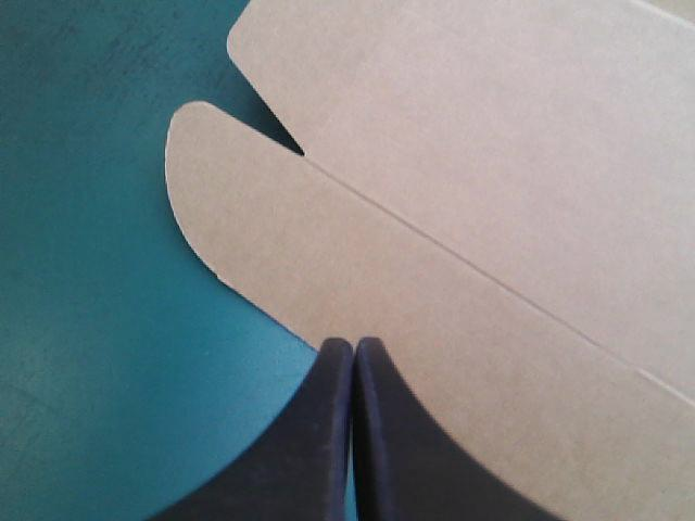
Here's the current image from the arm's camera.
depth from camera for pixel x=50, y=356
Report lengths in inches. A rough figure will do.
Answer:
13 in.
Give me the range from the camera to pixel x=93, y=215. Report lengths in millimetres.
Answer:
About 372 mm from the camera.
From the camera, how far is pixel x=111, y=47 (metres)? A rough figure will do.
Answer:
About 0.42 m.
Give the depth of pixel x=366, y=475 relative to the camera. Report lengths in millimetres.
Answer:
Its depth is about 81 mm.
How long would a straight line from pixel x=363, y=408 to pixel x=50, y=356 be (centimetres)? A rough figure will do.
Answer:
Around 31 cm, point to point.
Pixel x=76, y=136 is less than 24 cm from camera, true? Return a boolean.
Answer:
False
